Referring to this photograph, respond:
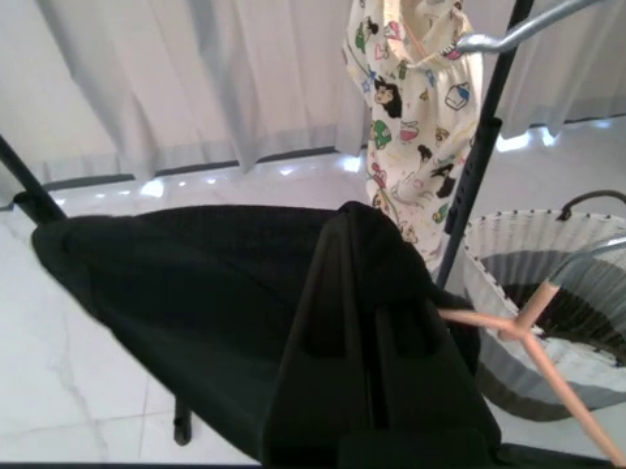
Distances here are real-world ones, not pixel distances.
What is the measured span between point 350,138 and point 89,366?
1156 millimetres

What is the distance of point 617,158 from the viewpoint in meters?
1.574

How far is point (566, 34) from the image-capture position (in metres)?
1.376

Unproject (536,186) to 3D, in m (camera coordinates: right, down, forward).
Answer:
(0.818, -0.173, 1.519)

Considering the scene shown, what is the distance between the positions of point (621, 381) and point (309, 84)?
3.997 ft

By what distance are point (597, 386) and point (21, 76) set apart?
1718 millimetres

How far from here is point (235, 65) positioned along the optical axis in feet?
4.518

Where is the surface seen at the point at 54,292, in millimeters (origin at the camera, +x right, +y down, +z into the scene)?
(-845, 191, 1378)

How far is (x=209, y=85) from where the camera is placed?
1419 millimetres

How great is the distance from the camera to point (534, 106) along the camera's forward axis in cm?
158.2

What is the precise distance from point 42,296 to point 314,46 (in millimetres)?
1206

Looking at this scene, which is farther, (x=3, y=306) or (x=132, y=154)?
(x=132, y=154)

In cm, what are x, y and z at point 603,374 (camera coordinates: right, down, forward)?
(53.3, 25.7, 75.6)

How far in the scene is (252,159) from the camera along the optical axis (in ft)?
5.353

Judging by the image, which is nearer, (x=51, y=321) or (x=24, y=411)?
(x=24, y=411)

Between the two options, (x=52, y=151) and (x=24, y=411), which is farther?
(x=52, y=151)

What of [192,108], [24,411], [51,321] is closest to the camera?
[24,411]

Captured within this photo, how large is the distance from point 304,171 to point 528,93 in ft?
2.870

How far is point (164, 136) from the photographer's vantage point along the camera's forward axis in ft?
5.167

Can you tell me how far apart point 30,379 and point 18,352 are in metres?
0.107

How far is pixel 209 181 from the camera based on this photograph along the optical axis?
5.384ft

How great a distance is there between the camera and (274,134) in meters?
1.621

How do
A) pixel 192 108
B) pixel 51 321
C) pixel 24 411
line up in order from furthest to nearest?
1. pixel 192 108
2. pixel 51 321
3. pixel 24 411
